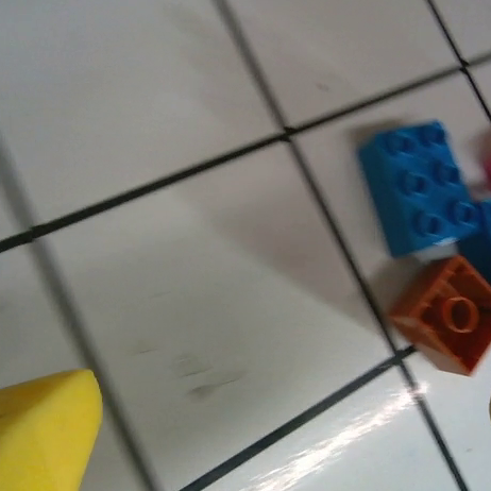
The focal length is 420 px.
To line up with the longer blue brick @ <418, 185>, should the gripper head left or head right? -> right
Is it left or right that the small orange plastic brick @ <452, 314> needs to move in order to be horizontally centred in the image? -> left
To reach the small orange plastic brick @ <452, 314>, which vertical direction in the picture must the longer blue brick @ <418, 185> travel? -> down
